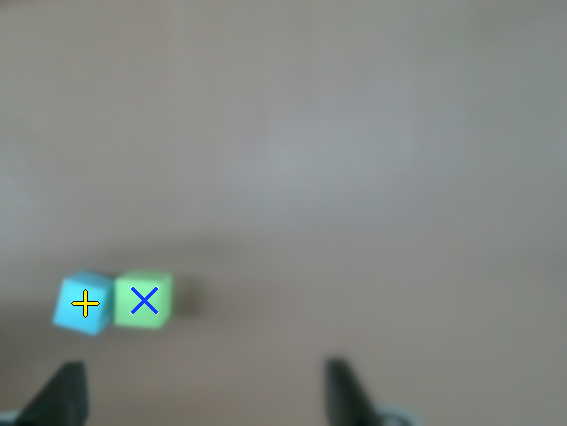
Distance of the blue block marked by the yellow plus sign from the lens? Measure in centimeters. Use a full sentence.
Along the camera's viewing axis, the blue block marked by the yellow plus sign is 52.1 centimetres out.
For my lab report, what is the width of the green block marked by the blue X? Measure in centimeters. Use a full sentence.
The real width of the green block marked by the blue X is roughly 7.3 centimetres.
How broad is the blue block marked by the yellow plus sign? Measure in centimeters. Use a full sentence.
The physical width of the blue block marked by the yellow plus sign comes out to 7.2 centimetres.
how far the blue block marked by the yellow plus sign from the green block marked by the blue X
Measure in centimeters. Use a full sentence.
distance from the blue block marked by the yellow plus sign to the green block marked by the blue X is roughly 7.8 centimetres
